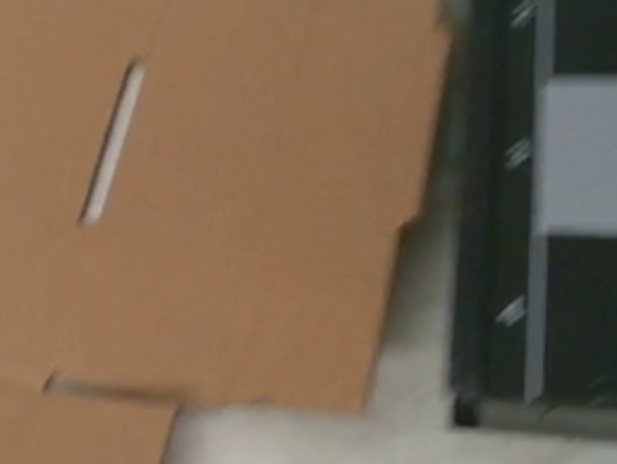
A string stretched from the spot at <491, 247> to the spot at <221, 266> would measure 88 mm.
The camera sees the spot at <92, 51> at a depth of 317 mm.
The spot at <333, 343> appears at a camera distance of 262 mm.
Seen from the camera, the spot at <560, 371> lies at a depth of 209 mm.
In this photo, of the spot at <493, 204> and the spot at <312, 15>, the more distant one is the spot at <312, 15>.
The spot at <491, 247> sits 223 mm from the camera.
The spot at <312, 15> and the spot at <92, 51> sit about 76 mm from each other.
